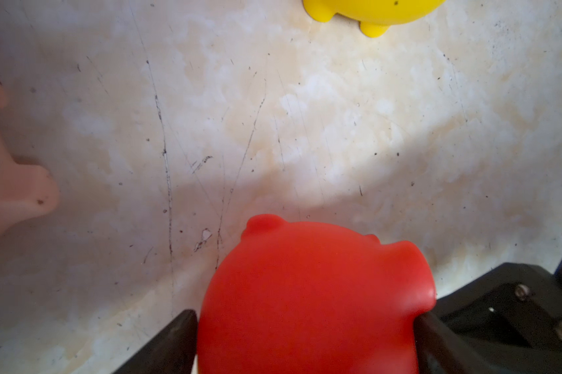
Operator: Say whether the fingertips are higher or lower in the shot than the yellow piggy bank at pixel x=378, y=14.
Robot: lower
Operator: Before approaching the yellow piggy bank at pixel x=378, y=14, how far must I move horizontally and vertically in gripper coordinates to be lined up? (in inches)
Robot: right by 2.0 in / up by 4.8 in
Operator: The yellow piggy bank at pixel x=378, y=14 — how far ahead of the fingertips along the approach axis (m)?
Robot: 0.123 m
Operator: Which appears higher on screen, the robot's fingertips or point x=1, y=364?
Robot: the robot's fingertips
